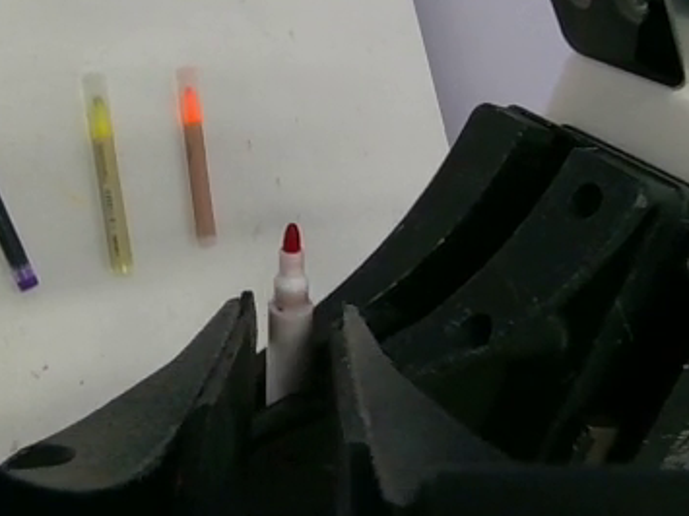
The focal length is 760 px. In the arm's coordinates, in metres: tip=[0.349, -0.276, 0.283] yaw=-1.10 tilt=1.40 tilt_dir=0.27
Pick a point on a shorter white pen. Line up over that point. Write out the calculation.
Shorter white pen: pixel (292, 309)
Spot straight below the gripper: (294, 318)
Gap right in the image: about -0.001 m
Gap up in the image: about 0.002 m
Image right, in the arm's axes = (cos(yaw), sin(yaw)) = (cos(-1.10), sin(-1.10)) = (0.454, -0.891)
Image up, in the arm's axes = (-sin(yaw), cos(yaw)) = (0.891, 0.454)
Move = gap right * image right + gap up * image up = -0.001 * (0.454, -0.891) + 0.002 * (0.891, 0.454) = (0.001, 0.002) m
Target = tip + move = (0.349, -0.276) + (0.001, 0.002) = (0.350, -0.274) m
Distance to move = sqrt(0.001^2 + 0.002^2) = 0.002 m
Lined up before moving (within 0.02 m)? 0.002 < 0.02, so yes
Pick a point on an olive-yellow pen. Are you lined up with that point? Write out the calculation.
Olive-yellow pen: pixel (92, 86)
Spot straight below the gripper: (294, 318)
Gap right in the image: about 0.090 m, ignoring height (the point only appears left of the landing spot because of the viewpoint)
Gap up in the image: about 0.216 m
Image right, in the arm's axes = (cos(yaw), sin(yaw)) = (cos(-1.10), sin(-1.10)) = (0.454, -0.891)
Image up, in the arm's axes = (-sin(yaw), cos(yaw)) = (0.891, 0.454)
Move = gap right * image right + gap up * image up = 0.090 * (0.454, -0.891) + 0.216 * (0.891, 0.454) = (0.233, 0.018) m
Target = tip + move = (0.349, -0.276) + (0.233, 0.018) = (0.582, -0.258) m
Distance to move = sqrt(0.233^2 + 0.018^2) = 0.234 m
Lined up (within 0.02 m)? 0.234 >= 0.02, so no
